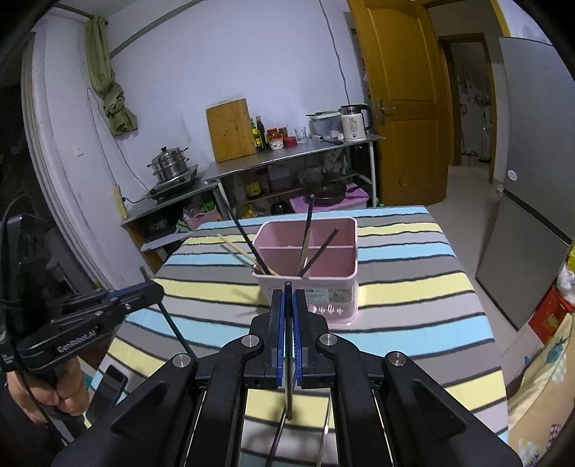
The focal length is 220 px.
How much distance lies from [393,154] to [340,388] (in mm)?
1741

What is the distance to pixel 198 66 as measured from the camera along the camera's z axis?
1.17m

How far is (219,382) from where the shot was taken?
0.185 feet

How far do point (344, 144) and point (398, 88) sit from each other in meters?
0.68

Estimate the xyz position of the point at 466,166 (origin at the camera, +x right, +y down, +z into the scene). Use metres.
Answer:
(2.727, -1.133, 2.363)

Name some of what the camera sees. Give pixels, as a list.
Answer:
- dark chopstick [289, 359]

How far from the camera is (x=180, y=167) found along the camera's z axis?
4.232ft

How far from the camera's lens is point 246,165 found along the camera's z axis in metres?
1.26

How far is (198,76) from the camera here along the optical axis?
3.981 feet

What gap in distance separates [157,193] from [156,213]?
0.810 feet

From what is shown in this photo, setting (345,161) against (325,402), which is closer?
(325,402)

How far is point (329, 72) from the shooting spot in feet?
4.42

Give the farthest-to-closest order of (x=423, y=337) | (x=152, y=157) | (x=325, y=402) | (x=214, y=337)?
(x=152, y=157)
(x=214, y=337)
(x=423, y=337)
(x=325, y=402)

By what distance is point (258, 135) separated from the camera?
150.7 centimetres

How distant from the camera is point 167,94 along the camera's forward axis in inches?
48.46

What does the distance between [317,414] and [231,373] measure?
0.25 metres

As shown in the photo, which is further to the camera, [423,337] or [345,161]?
[345,161]

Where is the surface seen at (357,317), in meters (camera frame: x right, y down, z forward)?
(0.115, 0.122, 0.329)
